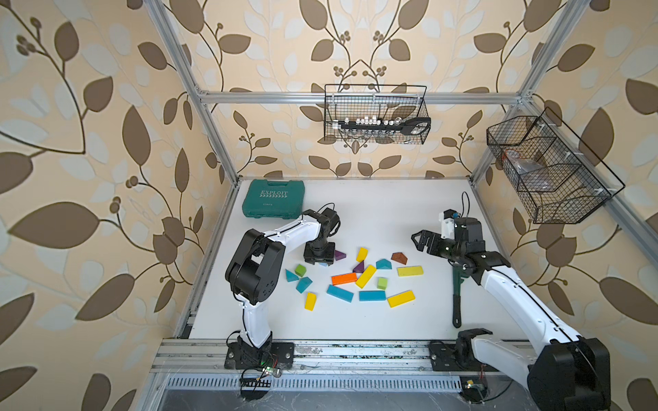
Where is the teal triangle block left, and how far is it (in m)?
(290, 277), 0.896 m
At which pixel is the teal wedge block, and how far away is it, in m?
(304, 284), 0.879 m
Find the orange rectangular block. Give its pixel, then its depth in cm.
(342, 278), 90.8 cm
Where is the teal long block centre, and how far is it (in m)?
(370, 295), 0.874 m
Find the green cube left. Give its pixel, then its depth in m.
(300, 270), 0.925 m
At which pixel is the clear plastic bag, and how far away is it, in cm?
(535, 174), 70.8 cm
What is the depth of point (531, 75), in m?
0.863
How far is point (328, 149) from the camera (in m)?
1.139
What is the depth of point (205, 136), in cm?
104.3
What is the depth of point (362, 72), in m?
0.881
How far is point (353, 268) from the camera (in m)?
0.915
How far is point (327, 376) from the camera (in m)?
0.723
